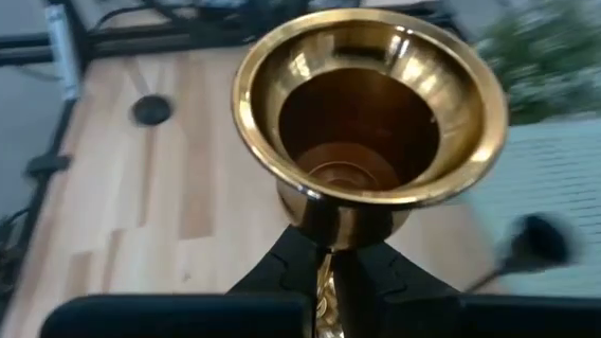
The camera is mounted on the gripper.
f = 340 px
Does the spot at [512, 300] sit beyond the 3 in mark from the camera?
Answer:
No.
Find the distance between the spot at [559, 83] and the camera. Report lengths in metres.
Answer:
~0.378 m.
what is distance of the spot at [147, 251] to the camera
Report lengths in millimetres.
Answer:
~415 mm.
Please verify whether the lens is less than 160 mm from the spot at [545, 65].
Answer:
No.
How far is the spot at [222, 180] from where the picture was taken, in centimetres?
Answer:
~48.0 cm.
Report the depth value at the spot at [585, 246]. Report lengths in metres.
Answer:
~0.288 m.
